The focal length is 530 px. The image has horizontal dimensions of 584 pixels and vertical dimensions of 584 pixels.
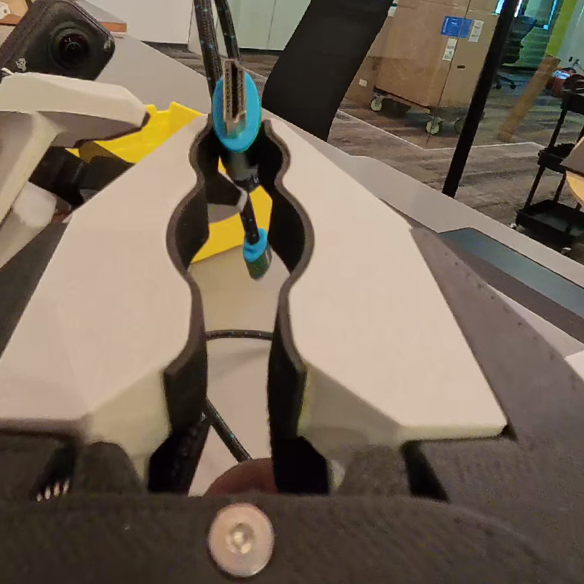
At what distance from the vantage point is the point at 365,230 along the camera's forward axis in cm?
9.6

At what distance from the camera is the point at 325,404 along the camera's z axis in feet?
0.245

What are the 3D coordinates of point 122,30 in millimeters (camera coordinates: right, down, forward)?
(-609, -944, 1695)

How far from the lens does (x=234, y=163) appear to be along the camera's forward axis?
0.125 meters

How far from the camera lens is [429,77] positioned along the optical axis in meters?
3.741

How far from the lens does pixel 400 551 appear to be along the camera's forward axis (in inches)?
2.24

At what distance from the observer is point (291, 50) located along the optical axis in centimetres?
148.9

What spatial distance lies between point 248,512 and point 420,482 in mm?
21

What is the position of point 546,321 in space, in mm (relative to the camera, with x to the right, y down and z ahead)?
(253, 18, 585)

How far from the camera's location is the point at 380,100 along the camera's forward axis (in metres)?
4.207

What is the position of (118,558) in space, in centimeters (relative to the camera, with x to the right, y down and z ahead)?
(-1.6, 2.3, 5.3)

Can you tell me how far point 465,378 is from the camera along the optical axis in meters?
0.076

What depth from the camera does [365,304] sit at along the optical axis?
0.274ft
